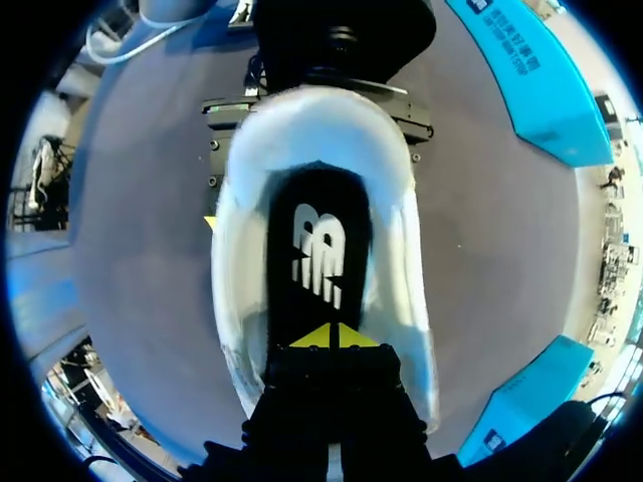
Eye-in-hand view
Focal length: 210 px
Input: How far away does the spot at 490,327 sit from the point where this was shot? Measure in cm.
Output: 19.8
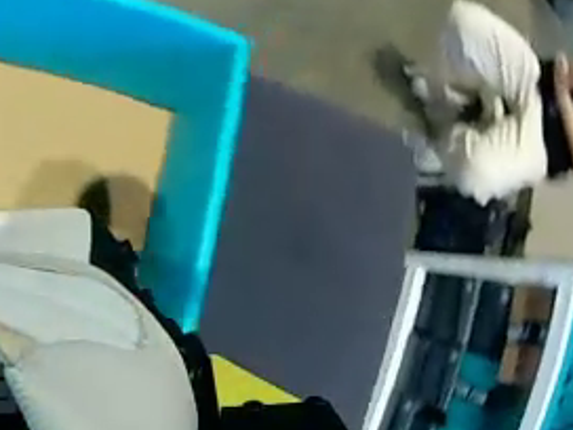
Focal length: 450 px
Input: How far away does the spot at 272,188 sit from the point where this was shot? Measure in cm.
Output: 44.7
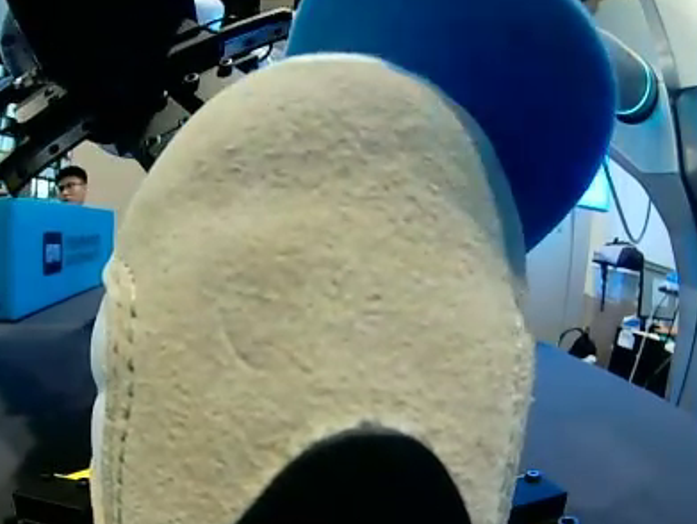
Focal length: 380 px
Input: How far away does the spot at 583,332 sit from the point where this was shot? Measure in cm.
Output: 233.4
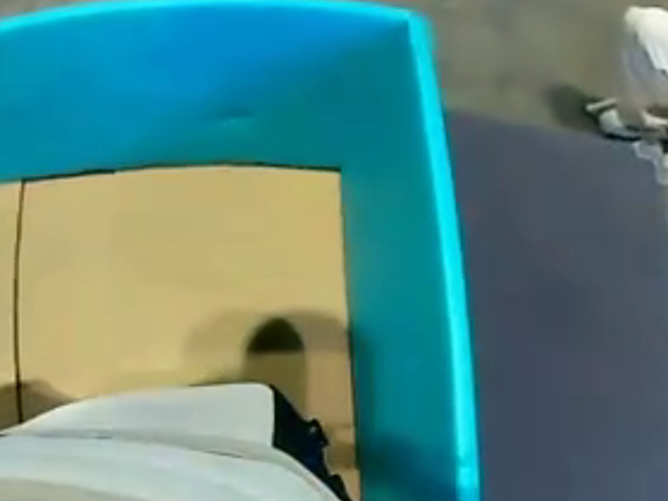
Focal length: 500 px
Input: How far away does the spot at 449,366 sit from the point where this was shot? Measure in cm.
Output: 17.4
